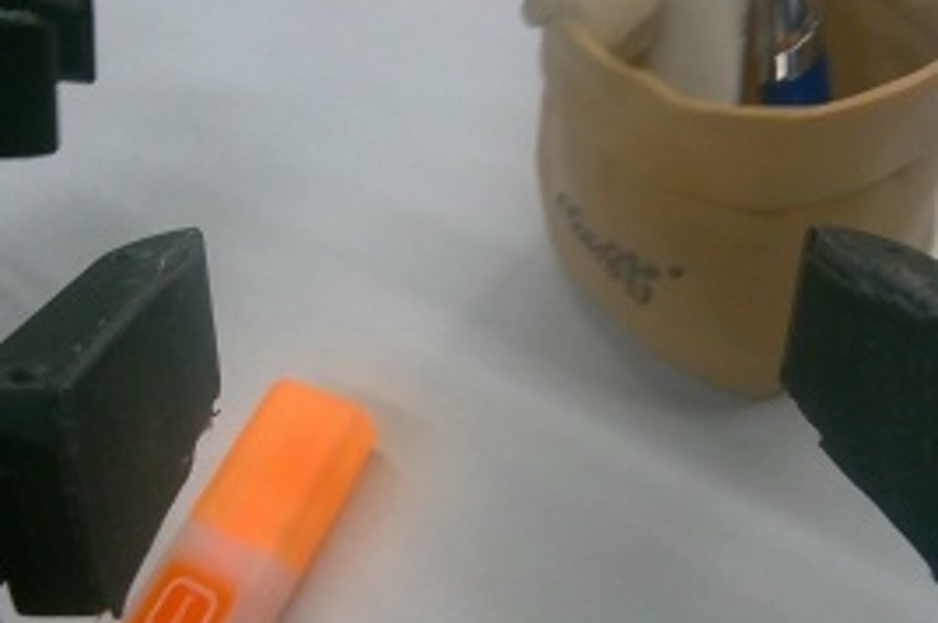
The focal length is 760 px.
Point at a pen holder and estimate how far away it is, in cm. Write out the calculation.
Location: (691, 183)
Edges: (544, 41), (937, 191)
Apparent size = sqrt((937 - 544)**2 + (191 - 41)**2) = 421 px
True size ~ 7.2 cm
Distance from the camera = focal length * true size / apparent size = 760 * 7.2 / 421 = 13.0 cm
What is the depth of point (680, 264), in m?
0.14
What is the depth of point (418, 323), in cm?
19.6
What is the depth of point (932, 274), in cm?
8.1
